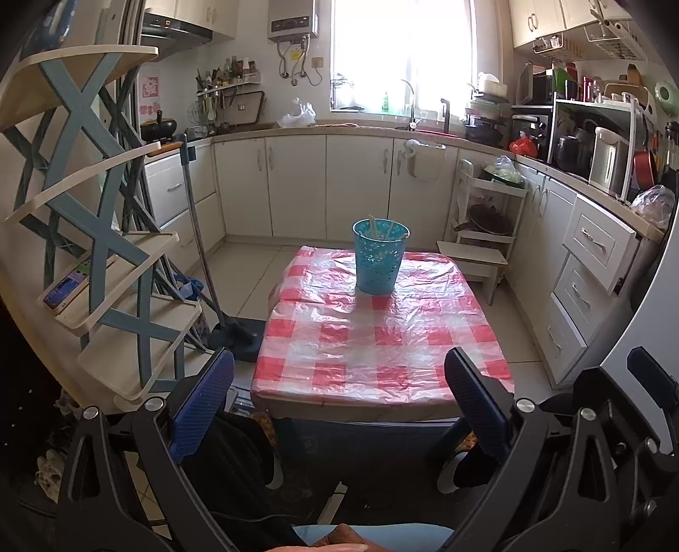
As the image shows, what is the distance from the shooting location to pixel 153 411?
0.198 feet

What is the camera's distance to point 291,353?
0.488 metres

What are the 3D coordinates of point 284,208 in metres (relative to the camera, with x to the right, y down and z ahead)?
(-0.338, -0.428, 1.592)

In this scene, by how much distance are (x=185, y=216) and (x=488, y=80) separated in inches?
82.75

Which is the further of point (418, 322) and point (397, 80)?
point (397, 80)

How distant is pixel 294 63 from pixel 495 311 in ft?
6.980

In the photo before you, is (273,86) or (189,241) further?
(273,86)

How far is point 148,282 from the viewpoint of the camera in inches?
12.85

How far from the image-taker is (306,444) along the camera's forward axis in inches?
27.09

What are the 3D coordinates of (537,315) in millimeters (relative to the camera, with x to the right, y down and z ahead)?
(953, 189, 971)

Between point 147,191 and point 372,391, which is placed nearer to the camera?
point 372,391

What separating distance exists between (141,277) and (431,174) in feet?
4.395

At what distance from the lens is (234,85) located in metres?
1.451

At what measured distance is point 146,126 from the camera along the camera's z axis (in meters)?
1.049

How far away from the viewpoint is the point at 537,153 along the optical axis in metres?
1.067

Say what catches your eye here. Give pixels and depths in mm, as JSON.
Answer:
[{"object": "blue perforated holder", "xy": [379, 256], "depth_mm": 585}, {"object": "small table", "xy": [384, 340], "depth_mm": 525}]

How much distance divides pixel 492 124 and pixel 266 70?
5.552 ft

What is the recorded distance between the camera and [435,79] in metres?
1.457
